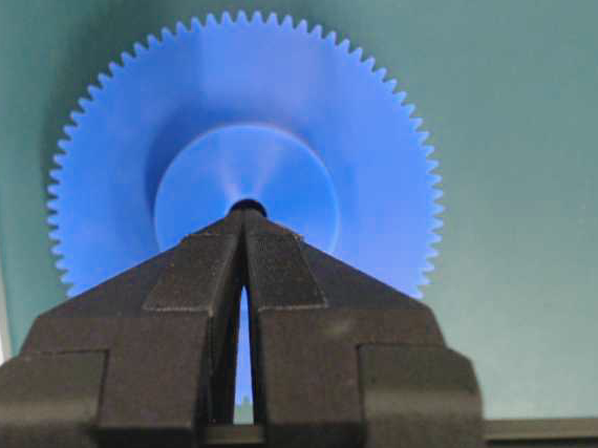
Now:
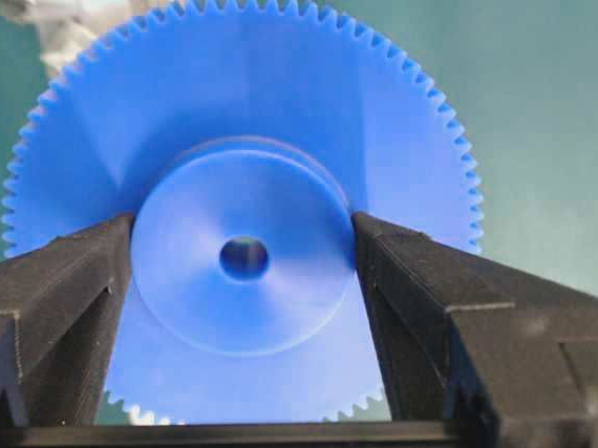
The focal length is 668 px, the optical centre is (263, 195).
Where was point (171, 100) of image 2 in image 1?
out of view
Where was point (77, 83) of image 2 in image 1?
moved
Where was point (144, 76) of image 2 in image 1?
out of view
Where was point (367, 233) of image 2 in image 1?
on the gripper
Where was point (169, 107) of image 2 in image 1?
out of view
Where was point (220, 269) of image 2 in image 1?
out of view
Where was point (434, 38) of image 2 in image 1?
out of view
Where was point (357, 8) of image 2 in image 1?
out of view
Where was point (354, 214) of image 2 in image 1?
moved
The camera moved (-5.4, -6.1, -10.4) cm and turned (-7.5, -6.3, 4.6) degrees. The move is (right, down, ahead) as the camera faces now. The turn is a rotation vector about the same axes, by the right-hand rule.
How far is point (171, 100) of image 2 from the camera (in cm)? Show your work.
In image 1: out of view, so can't triangulate
Depth by eye ~ 16.1 cm
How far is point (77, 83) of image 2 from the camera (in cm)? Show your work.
In image 1: it moved, so can't triangulate
Depth by eye ~ 16.0 cm
